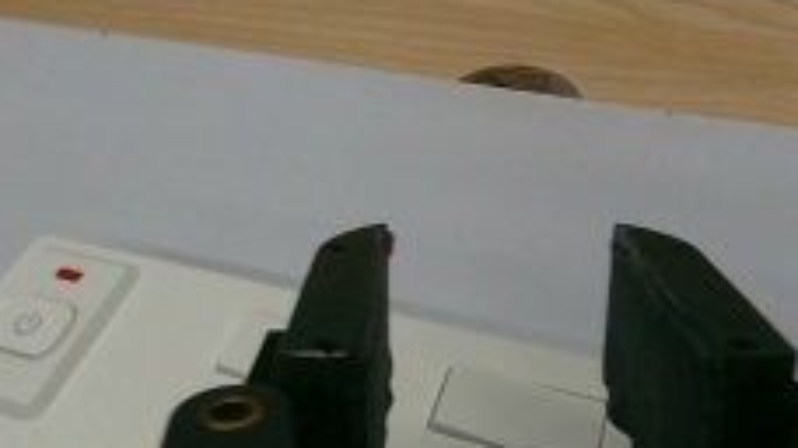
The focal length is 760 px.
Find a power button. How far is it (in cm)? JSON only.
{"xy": [29, 323], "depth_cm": 15.9}
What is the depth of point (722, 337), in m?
0.07
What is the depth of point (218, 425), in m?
0.07
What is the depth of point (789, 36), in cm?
27.3
